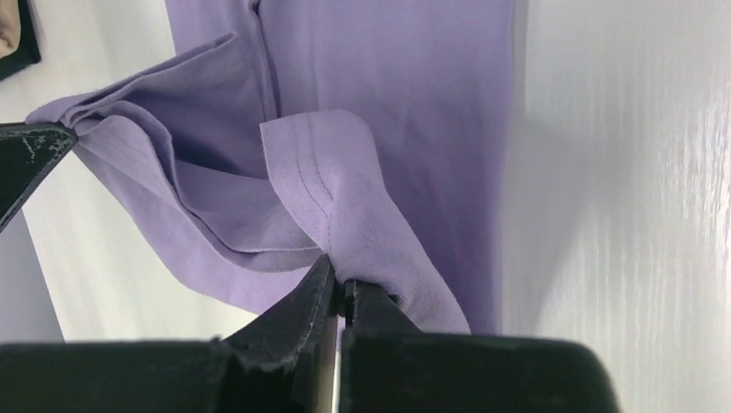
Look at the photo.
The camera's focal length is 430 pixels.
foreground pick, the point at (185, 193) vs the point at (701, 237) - The point at (701, 237)
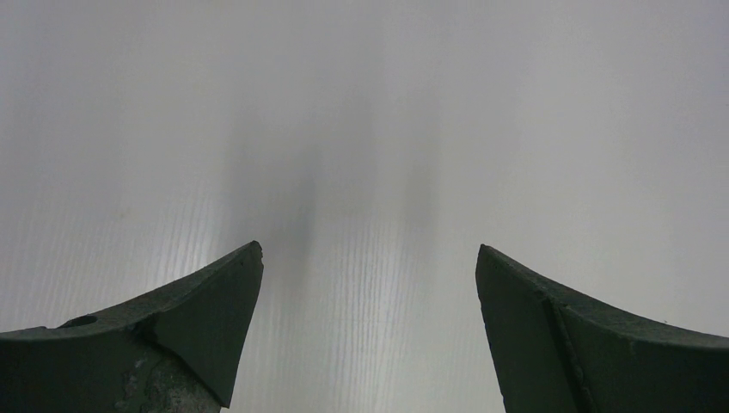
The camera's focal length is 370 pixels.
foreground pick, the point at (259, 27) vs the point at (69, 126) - The point at (69, 126)
